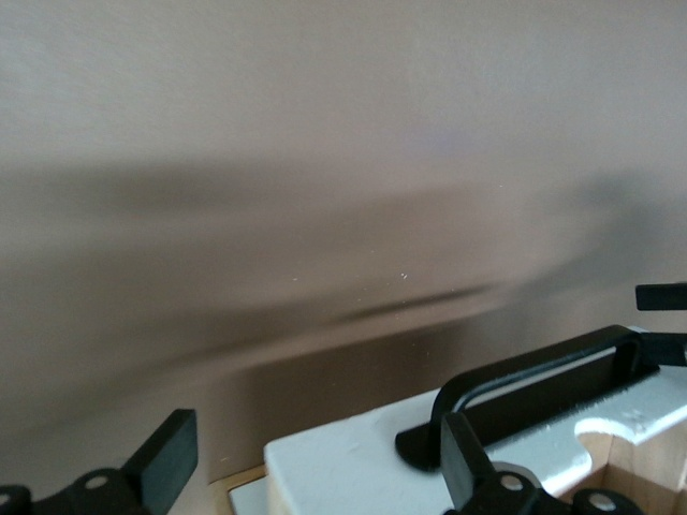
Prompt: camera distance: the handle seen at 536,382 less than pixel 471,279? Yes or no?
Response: Yes.

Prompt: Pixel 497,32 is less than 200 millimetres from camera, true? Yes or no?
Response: No.

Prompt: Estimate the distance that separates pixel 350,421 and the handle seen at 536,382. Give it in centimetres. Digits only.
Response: 11.5

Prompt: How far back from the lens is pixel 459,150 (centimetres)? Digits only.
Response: 35.6

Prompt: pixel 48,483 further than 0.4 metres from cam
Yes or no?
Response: No.

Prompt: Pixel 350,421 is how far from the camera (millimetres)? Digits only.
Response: 235

